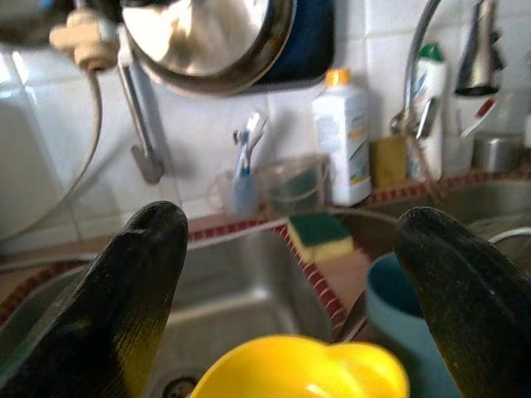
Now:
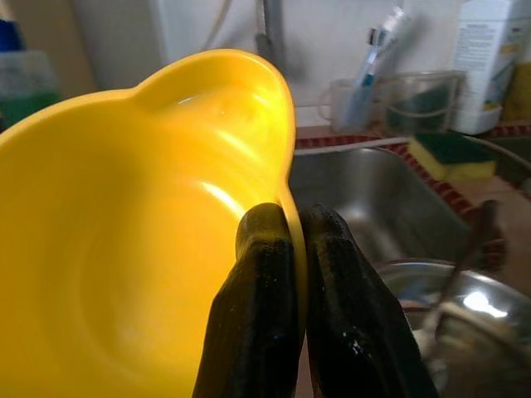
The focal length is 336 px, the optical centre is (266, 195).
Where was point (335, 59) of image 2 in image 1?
[218, 154]
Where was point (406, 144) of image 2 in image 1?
[286, 226]
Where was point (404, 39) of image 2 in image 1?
[276, 130]
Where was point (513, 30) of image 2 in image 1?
[353, 120]
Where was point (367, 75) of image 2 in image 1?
[243, 168]
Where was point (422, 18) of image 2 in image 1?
[287, 112]
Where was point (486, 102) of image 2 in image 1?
[351, 178]
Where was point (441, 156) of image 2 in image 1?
[307, 238]
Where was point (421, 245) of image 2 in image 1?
[307, 324]
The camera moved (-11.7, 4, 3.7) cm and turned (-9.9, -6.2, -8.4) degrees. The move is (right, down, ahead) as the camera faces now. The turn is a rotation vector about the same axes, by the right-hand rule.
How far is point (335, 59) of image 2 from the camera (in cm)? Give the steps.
Same point in image 1: (218, 154)
Lens distortion: small
Without the rotation = (218, 154) rotated by (9.9, 6.2, 8.4) degrees = (265, 90)
Shift in x = 265 − 335 = -70 px
Pixels from centre = 265 − 266 = -1 px
Depth = (focal length × move right − pixels from centre × move ahead) ÷ shift = (336 × (-11.7) − (-1) × 3.7) ÷ (-70) = (-3931.2 − (-3.7)) ÷ (-70) = -3927.5 ÷ (-70) = 56.1 cm
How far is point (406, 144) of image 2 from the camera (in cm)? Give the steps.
Same point in image 1: (286, 226)
Lens distortion: small
Without the rotation = (286, 226) rotated by (9.9, 6.2, 8.4) degrees = (322, 173)
Shift in x = 322 − 406 = -84 px
Pixels from centre = 322 − 266 = 56 px
Depth = (focal length × move right − pixels from centre × move ahead) ÷ shift = (336 × (-11.7) − 56 × 3.7) ÷ (-84) = (-3931.2 − 207.2) ÷ (-84) = -4138.4 ÷ (-84) = 49.3 cm
